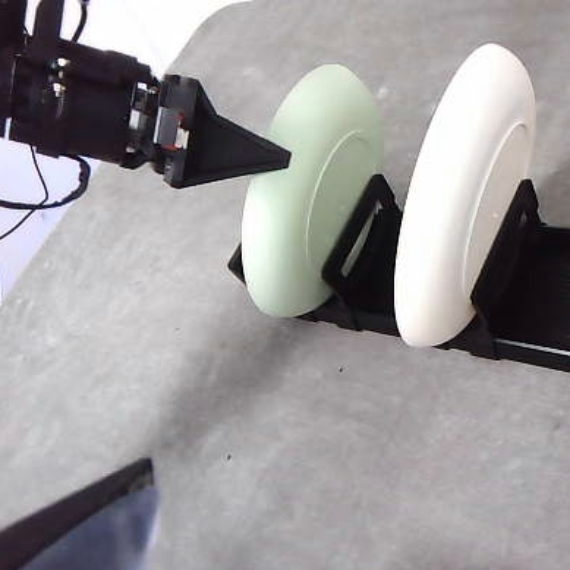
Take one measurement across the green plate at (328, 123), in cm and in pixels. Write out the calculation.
Physical size ≈ 18.4 cm
Edges: (261, 309), (353, 75)
Apparent size = sqrt((353 - 261)^2 + (309 - 75)^2) = 251 px
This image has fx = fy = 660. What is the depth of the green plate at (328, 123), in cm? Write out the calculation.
Distance from the camera = focal length * physical size / apparent size = 660 * 18.4 / 251 = 48.4 cm
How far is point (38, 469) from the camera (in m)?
0.666
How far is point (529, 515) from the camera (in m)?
0.431
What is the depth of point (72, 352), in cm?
74.1
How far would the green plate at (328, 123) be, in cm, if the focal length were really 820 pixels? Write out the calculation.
Distance from the camera = focal length * physical size / apparent size = 820 * 18.4 / 251 = 60.1 cm
